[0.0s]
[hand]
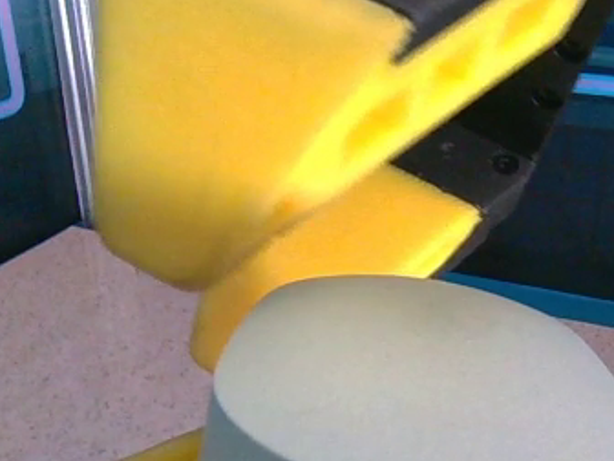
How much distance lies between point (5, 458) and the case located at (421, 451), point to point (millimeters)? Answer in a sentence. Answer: Between point (5, 458) and the case located at (421, 451), the distance is 517 mm.
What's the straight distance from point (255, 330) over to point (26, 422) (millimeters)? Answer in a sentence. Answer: The segment joining point (255, 330) and point (26, 422) has a length of 525 mm.
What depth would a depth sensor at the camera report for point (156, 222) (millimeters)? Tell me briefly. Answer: The z-distance from the camera to point (156, 222) is 80 mm.
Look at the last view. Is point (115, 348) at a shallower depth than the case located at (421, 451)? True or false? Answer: false
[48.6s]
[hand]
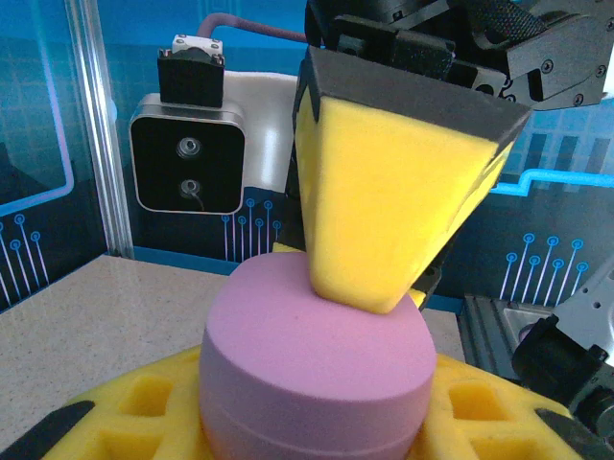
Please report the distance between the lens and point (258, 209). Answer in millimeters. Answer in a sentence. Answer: The distance from the camera to point (258, 209) comes out to 730 mm.
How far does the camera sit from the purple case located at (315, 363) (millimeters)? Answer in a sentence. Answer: In this image, the depth of the purple case located at (315, 363) is roughly 50 mm.
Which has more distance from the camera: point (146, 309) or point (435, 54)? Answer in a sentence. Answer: Seen from the camera, of point (435, 54) and point (146, 309) the further one is point (146, 309).
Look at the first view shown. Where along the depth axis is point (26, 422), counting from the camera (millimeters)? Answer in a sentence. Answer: From where the picture was taken, point (26, 422) is about 549 mm away.
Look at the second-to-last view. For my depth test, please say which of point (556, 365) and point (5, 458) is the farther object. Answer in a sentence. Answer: Of the two, point (556, 365) and point (5, 458), the farther is point (5, 458).
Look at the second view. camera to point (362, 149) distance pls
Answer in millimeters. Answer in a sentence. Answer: Seen from the camera, point (362, 149) lies at a depth of 67 mm.
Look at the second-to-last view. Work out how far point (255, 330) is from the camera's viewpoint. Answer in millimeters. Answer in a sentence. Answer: The distance from the camera to point (255, 330) comes out to 79 mm.
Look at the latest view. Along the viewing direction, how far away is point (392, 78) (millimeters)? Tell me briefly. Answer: Point (392, 78) has a depth from the camera of 87 mm.
